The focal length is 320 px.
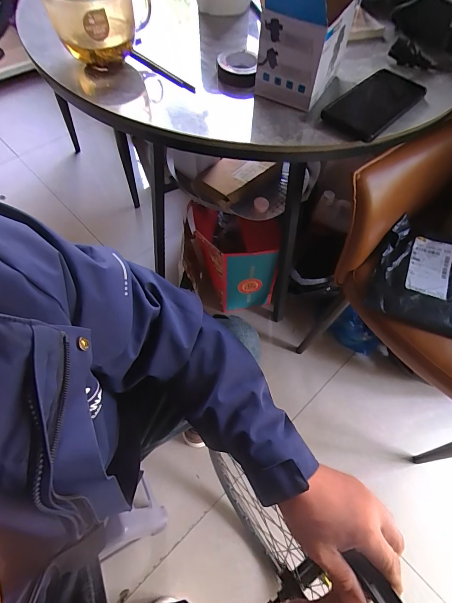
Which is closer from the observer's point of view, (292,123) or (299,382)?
(292,123)

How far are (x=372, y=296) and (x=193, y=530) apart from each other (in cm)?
69.3

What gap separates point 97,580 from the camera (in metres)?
0.449

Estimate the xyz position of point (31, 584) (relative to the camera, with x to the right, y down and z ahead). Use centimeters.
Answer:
(-15.2, 22.2, 24.5)

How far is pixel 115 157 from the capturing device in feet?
5.224

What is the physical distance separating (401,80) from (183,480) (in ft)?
3.081

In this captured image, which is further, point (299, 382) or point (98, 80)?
point (299, 382)

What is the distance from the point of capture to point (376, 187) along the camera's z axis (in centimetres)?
53.7

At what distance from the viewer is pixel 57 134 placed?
1410mm

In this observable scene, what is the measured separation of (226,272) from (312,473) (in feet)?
2.066

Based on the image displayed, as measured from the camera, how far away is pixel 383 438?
0.867 m

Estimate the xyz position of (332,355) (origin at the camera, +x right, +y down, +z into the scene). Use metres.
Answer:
(0.339, 0.173, 0.983)

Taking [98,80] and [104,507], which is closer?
[104,507]

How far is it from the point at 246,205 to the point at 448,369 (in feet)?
1.704

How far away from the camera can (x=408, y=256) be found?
2.012ft

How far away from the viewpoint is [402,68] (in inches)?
19.07

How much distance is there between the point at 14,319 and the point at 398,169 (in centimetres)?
60.5

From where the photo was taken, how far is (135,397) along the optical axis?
474 mm

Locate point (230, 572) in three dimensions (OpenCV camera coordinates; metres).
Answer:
(0.011, 0.623, 0.699)

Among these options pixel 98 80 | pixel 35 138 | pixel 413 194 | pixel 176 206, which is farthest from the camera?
pixel 35 138

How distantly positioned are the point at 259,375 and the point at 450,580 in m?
0.861

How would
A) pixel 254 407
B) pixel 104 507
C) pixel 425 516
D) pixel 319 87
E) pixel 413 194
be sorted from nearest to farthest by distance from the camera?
pixel 104 507 → pixel 254 407 → pixel 319 87 → pixel 413 194 → pixel 425 516

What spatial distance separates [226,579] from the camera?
0.691m
